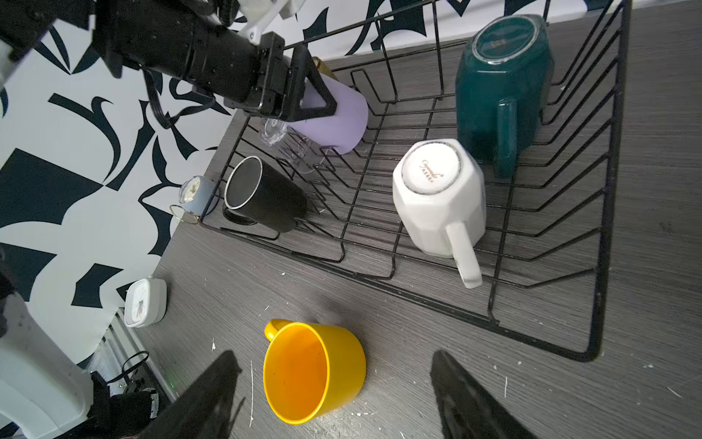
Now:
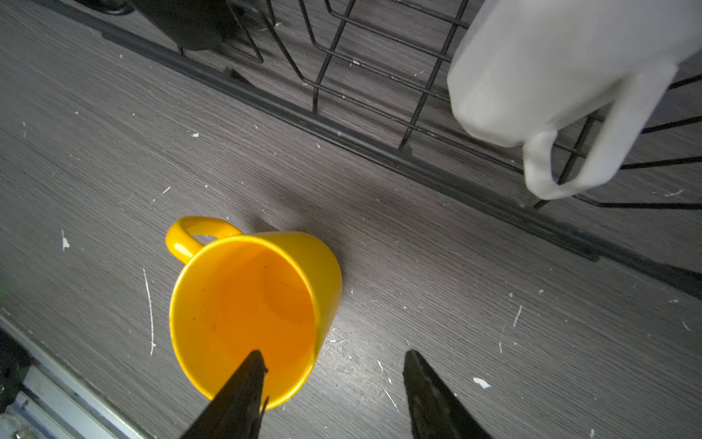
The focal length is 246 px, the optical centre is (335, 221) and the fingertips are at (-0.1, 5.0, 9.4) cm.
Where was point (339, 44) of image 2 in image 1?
[353, 215]
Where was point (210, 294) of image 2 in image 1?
[283, 362]
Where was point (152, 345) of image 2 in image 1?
[251, 418]
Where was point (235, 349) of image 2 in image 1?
[293, 397]
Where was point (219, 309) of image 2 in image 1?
[287, 373]
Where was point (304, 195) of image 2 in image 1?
[340, 302]
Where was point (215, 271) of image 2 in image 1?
[286, 347]
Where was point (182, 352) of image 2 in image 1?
[269, 390]
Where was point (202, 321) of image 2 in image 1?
[278, 376]
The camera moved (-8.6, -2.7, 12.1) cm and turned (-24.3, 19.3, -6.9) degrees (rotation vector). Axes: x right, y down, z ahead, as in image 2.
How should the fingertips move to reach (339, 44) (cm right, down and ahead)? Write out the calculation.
Same point in image 1: (353, 215)
Lens distortion: small
With the camera's turn undone = (353, 215) rotated by (24.3, -19.3, 6.9) degrees = (272, 97)
Parallax in x = 272 - 339 = -67 px
Pixels from centre = 272 - 335 = -63 px
Depth = (focal length * move right - pixels from centre * move ahead) / parallax = (246 * (-8.6) - (-63) * 12.1) / (-67) = (-2115.6 - (-762.3)) / (-67) = -1353.3 / (-67) = 20.2 cm
Right of the camera ~ 0.4 cm
Down from the camera ~ -13.6 cm
From the fingertips = (right, down, depth) - fingertips = (0.4, -13.6, 20.2) - (-0.1, 5.0, 9.4) = (0.5, -18.6, 10.8) cm
If I closed now, would that point be between the fingertips? no
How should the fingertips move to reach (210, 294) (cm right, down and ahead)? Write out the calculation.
Same point in image 1: (283, 362)
Lens distortion: small, but non-square pixels can throw off triangulation
Estimated depth ~ 15.2 cm
Right of the camera ~ -7.7 cm
Down from the camera ~ 4.2 cm
From the fingertips = (right, down, depth) - fingertips = (-7.7, 4.2, 15.2) - (-0.1, 5.0, 9.4) = (-7.6, -0.8, 5.8) cm
If I closed now, would that point be between the fingertips? no
